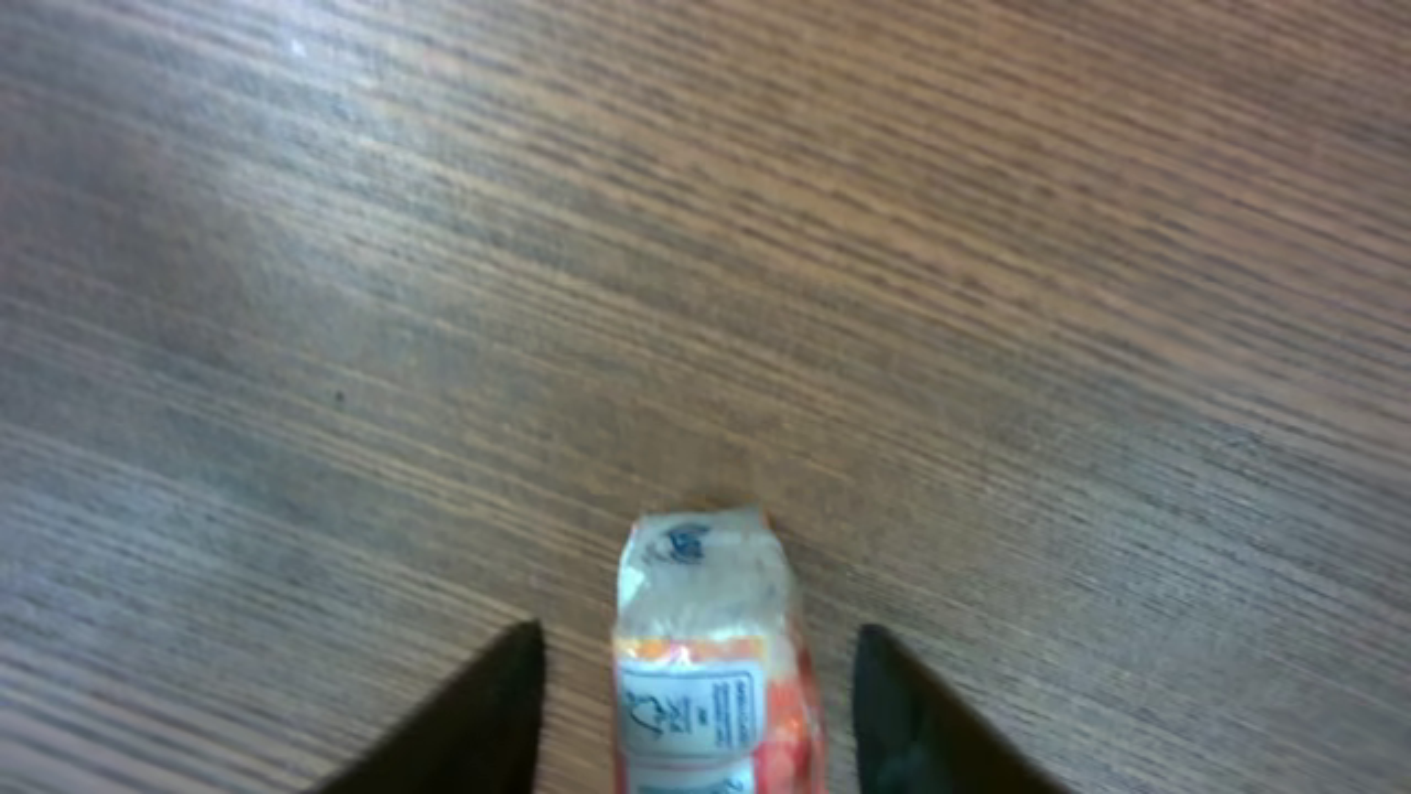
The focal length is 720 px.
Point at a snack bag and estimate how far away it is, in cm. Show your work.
Location: (717, 693)
Edge pixels: (616, 653), (805, 650)
Size in the image = sqrt((805 - 616)^2 + (653 - 650)^2) = 189 px
Actual size: about 2.3 cm
Distance = focal length * actual size / size in the image = 720 * 2.3 / 189 = 8.8 cm
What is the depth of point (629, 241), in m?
0.130
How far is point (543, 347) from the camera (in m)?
0.133
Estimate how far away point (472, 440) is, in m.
0.137
